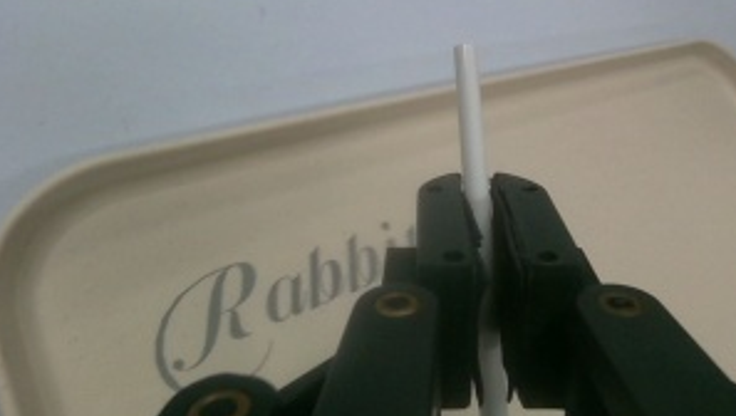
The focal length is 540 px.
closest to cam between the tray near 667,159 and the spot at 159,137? spot at 159,137
